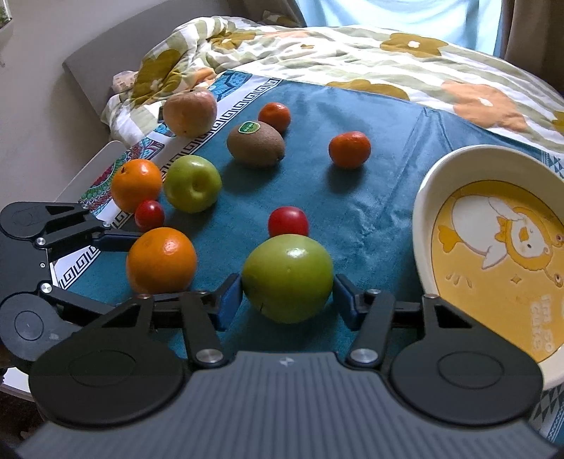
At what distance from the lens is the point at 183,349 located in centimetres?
15.3

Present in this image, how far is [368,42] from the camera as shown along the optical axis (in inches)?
35.09

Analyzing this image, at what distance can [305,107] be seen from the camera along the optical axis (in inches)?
12.44

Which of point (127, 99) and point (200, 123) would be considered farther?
point (127, 99)

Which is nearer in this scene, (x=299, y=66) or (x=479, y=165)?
(x=479, y=165)

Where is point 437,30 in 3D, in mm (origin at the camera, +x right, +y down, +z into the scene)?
(825, -1014, 968)

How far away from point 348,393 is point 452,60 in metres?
1.091

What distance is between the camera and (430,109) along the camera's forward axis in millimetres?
270

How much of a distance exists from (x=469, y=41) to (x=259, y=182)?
4.962 feet

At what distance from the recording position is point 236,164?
274 mm

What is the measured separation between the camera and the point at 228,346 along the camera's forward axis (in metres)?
0.160

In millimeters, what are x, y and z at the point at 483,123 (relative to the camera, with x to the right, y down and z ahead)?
(519, -249, 509)

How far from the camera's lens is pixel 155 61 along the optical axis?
857mm

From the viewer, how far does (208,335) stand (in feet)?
0.221

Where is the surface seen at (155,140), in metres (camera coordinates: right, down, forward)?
(-0.197, -0.118, 0.351)

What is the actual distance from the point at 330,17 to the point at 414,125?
1519 millimetres

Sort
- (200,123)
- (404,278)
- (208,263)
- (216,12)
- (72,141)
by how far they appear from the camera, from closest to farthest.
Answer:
(404,278) < (208,263) < (200,123) < (72,141) < (216,12)

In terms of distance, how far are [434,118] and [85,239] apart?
365 millimetres

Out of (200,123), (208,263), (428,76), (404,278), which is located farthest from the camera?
(428,76)

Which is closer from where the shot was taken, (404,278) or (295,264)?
(295,264)

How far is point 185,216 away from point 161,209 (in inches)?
0.99

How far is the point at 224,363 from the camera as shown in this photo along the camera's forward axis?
5.6 centimetres

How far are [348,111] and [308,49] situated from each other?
0.809m
